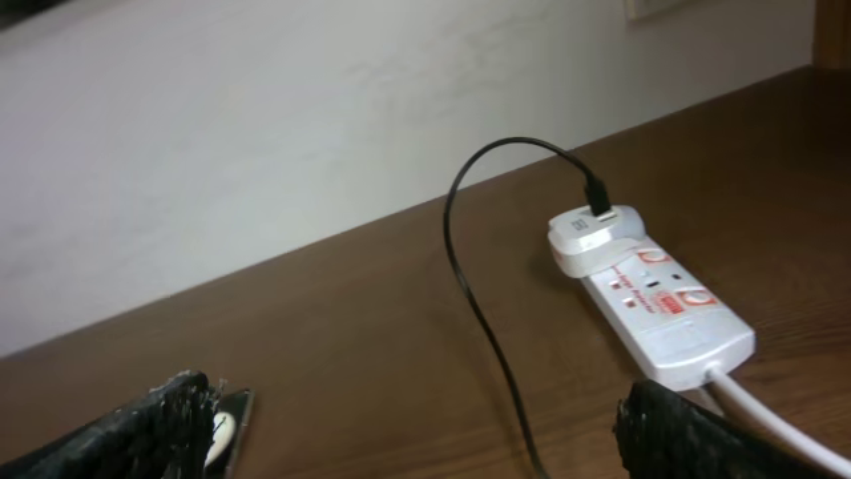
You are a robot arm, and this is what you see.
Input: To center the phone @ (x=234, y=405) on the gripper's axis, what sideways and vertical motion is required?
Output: Left 17.3 centimetres and down 23.2 centimetres.
